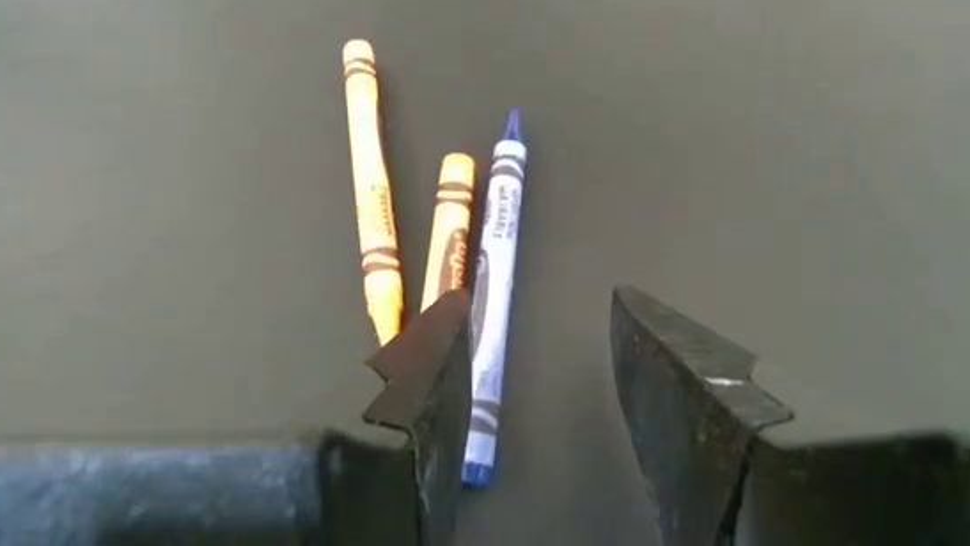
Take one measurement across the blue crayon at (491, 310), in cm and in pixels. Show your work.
True size ≈ 9.2 cm
Endpoints: (473, 487), (512, 111)
Apparent size = √((512 − 473)² + (487 − 111)²) = 378 px
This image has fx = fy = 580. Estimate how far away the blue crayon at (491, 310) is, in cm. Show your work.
Distance = focal length × true size ÷ apparent size = 580 × 9.2 ÷ 378 = 14.1 cm
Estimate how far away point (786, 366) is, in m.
0.131
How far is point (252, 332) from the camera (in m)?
0.142
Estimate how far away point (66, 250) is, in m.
0.156
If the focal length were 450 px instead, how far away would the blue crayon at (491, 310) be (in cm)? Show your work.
Distance = focal length × true size ÷ apparent size = 450 × 9.2 ÷ 378 = 11.0 cm
